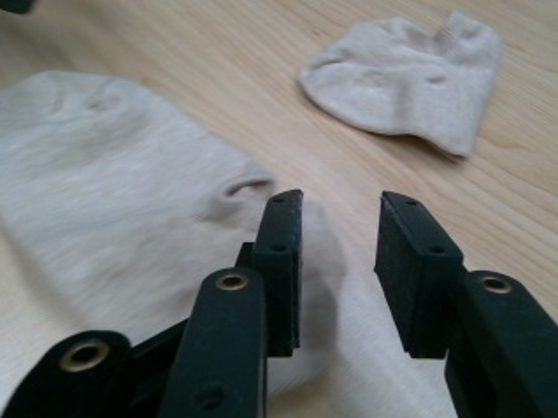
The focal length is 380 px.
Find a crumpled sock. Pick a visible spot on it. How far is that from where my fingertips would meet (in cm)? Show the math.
Where the fingertips would meet: at (340, 232), depth: about 11.2 cm
Crumpled sock: at (413, 74), depth: about 18.9 cm
Forward = object depth - fingertip depth = 18.9 - 11.2 = 7.7 cm
Right of the fingertips: about 4.2 cm
Down from the fingertips: about -7.4 cm
Distance = sqrt(forward^2 + right^2 + down^2) = sqrt(7.7^2 + 4.2^2 + (-7.4)^2) = 11.5 cm
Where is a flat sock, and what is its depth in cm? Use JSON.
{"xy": [104, 202], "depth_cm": 14.3}
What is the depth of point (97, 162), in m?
0.15
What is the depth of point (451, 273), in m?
0.08
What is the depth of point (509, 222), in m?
0.17
